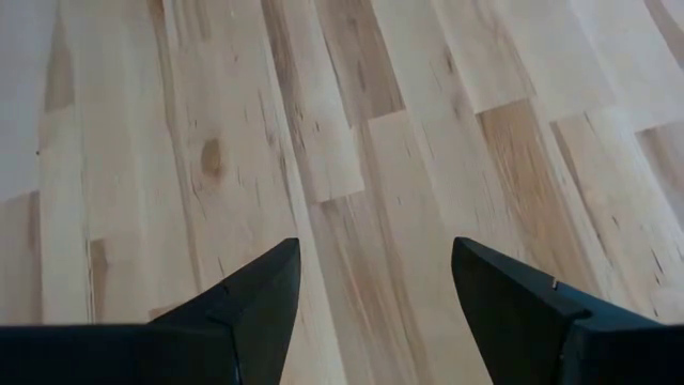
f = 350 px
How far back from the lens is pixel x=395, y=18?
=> around 26.8cm
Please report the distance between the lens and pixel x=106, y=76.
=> around 30.1cm
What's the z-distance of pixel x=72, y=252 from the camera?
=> around 26.9cm
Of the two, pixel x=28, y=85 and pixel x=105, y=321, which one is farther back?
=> pixel x=28, y=85
